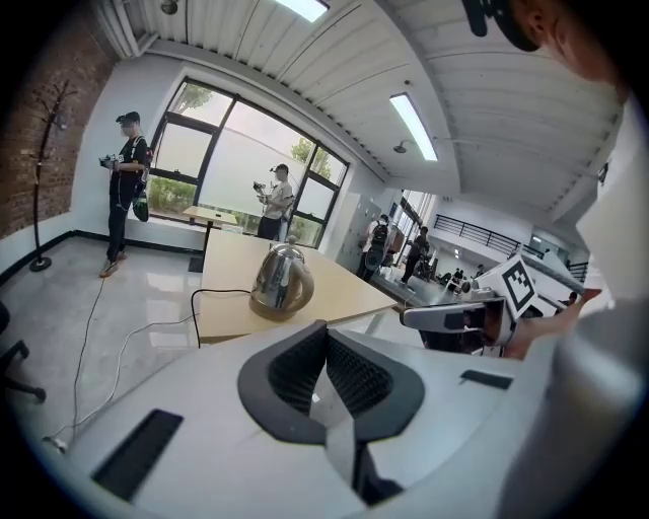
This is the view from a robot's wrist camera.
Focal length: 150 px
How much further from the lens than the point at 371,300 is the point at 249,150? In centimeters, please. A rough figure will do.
About 122 cm.
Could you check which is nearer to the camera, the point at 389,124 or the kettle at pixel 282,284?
The kettle at pixel 282,284.
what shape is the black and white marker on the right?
it's square.
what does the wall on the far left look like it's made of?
it looks like it's made of brick.
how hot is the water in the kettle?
can't tell from the photo
